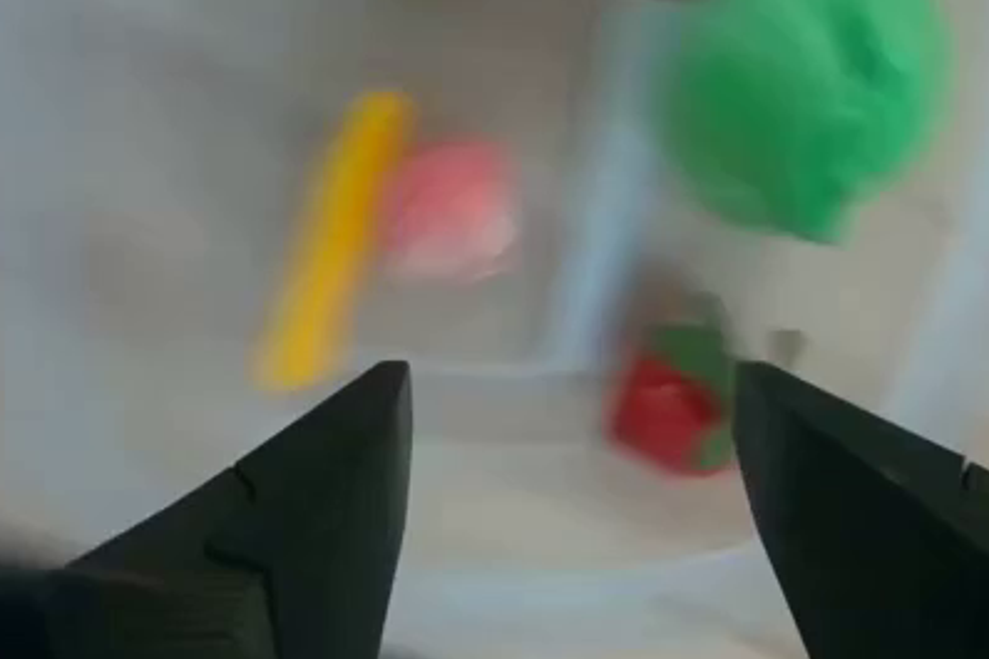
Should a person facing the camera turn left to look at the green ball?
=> Yes
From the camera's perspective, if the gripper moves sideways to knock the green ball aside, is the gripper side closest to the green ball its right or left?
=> Right
